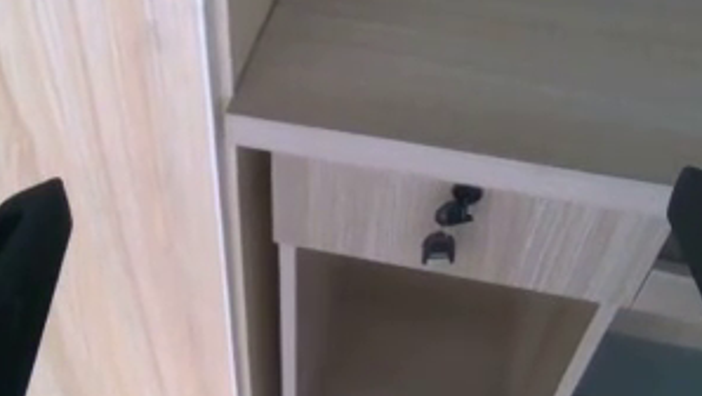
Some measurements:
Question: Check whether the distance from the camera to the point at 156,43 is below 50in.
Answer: yes

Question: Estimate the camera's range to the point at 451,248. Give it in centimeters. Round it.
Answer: Roughly 57cm.

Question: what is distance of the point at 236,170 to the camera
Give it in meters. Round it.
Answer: 0.57m.

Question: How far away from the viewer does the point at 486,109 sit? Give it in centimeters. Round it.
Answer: Depth: 55cm.

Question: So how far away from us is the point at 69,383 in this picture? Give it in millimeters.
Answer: Estimated at 844mm.

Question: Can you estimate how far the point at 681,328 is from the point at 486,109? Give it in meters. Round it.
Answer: Straight line: 0.80m.

